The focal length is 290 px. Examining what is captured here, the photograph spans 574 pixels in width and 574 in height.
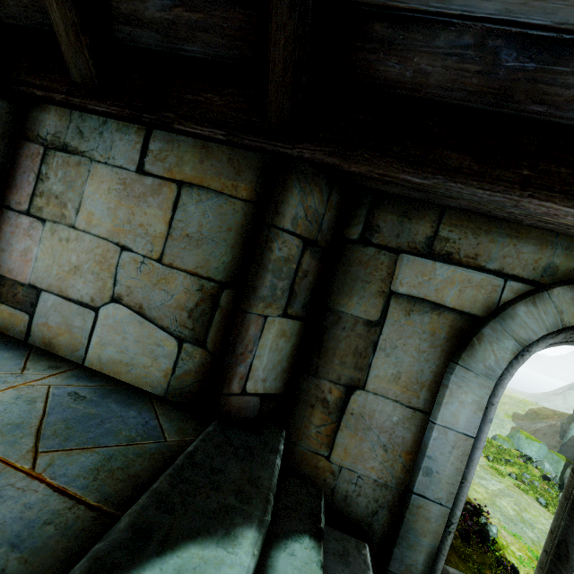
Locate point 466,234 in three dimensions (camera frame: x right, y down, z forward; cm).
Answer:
(102, -30, 163)

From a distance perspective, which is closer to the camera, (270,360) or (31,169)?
(270,360)

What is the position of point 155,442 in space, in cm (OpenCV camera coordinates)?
(-58, 69, 128)

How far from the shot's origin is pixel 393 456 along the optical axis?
168cm

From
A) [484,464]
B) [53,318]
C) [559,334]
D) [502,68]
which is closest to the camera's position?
[502,68]

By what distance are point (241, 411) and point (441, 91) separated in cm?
188

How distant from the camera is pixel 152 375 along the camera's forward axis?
1.67 m

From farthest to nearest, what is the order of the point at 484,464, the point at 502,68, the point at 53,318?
the point at 484,464 > the point at 53,318 > the point at 502,68

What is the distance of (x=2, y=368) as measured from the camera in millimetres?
1478

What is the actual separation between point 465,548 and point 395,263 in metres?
22.9

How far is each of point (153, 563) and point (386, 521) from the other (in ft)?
4.80

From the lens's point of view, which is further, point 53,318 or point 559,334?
point 53,318

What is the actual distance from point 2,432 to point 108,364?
25.1 inches

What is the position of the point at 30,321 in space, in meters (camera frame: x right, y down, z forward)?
(-1.62, 0.22, 1.81)

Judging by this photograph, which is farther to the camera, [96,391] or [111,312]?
[111,312]

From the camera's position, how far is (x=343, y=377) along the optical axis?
1.74m

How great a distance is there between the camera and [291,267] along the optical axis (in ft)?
5.27

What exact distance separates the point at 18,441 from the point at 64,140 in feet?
5.55

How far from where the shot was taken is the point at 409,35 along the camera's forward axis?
121 centimetres

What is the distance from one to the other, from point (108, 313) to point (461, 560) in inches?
900

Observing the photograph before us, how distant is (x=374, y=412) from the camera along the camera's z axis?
67.1 inches

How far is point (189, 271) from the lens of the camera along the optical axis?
1.63 meters

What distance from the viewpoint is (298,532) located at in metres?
1.30
